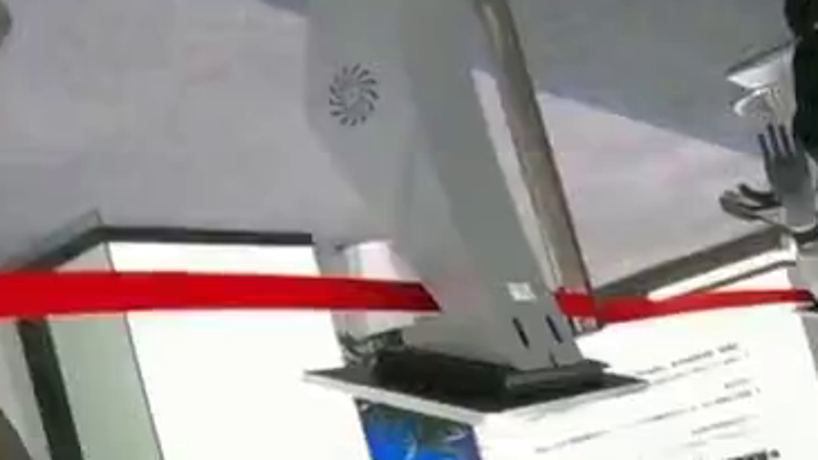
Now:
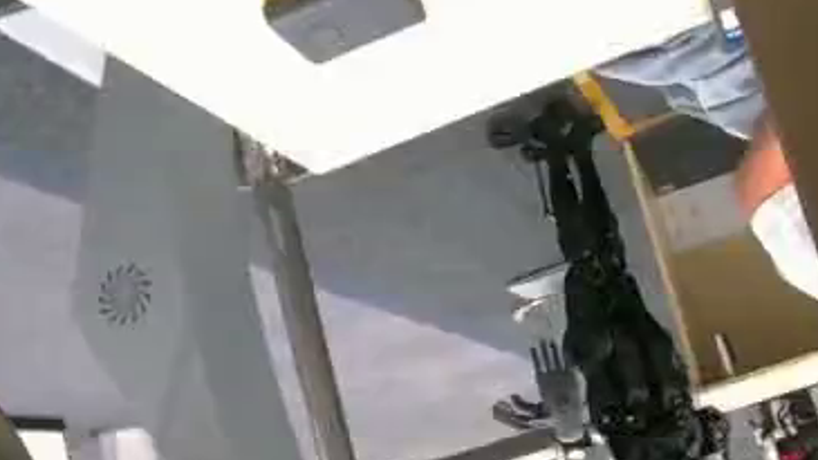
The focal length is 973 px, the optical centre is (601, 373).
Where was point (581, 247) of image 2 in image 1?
[811, 20]
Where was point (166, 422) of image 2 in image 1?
[403, 221]
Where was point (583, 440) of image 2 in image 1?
[816, 230]
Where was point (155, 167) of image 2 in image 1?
out of view
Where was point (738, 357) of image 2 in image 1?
out of view
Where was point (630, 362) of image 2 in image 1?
out of view
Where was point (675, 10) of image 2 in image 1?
out of view
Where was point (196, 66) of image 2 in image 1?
out of view
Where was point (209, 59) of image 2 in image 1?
out of view
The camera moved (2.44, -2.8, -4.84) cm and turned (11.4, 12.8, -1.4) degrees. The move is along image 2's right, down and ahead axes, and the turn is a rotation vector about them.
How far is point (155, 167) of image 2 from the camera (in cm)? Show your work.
In image 1: out of view, so can't triangulate
Depth ≈ 148.8 cm
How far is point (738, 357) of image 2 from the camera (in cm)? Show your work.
In image 1: out of view, so can't triangulate
Depth ≈ 283.2 cm
